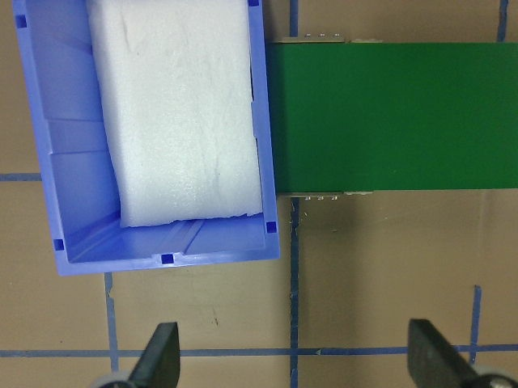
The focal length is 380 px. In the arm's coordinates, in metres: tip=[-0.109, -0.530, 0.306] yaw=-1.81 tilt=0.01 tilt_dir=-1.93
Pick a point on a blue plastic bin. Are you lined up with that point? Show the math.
Blue plastic bin: pixel (92, 244)
Where the gripper would land: (274, 238)
Offset right in the image: about -0.179 m
Offset up in the image: about -0.010 m
Image right, in the arm's axes = (cos(yaw), sin(yaw)) = (cos(-1.81), sin(-1.81)) = (-0.237, -0.972)
Image up, in the arm's axes = (-sin(yaw), cos(yaw)) = (0.972, -0.237)
Move = offset right * image right + offset up * image up = -0.179 * (-0.237, -0.972) + (-0.010) * (0.972, -0.237) = (0.033, 0.176) m
Goal = tip + move = (-0.109, -0.530) + (0.033, 0.176) = (-0.076, -0.354) m
Length of the move = sqrt(0.033^2 + 0.176^2) = 0.179 m
Lined up (within 0.02 m)? 0.179 >= 0.02, so no
